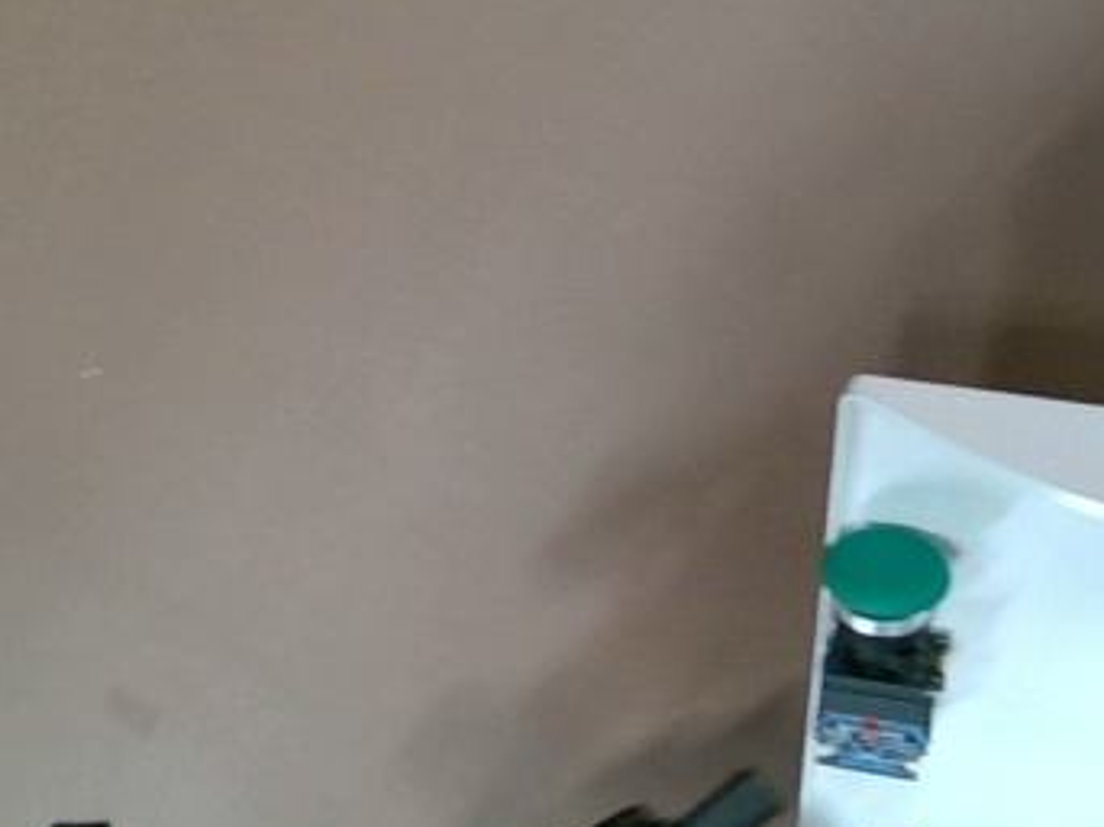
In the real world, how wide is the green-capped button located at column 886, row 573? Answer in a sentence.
The green-capped button located at column 886, row 573 has a width of 4 cm.
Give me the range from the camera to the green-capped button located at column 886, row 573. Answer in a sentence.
The z-distance from the camera to the green-capped button located at column 886, row 573 is 38 cm.
